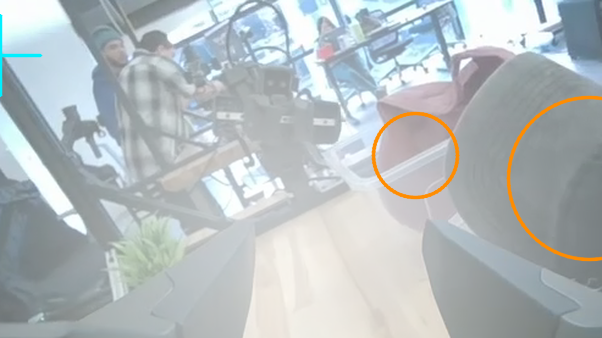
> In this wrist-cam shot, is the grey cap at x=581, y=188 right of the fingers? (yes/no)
yes
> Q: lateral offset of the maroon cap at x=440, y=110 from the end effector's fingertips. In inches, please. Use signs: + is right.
+6.1
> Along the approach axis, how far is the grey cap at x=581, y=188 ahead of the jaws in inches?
4.1
